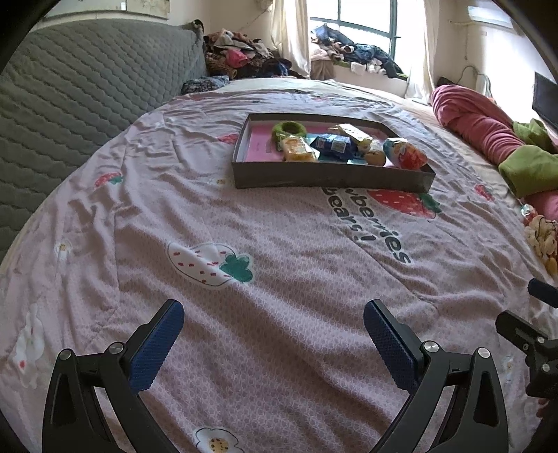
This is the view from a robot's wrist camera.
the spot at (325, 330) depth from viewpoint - 13 centimetres.
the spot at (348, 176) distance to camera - 26 centimetres.
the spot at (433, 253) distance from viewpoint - 18 centimetres.
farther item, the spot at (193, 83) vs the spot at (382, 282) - The spot at (193, 83).
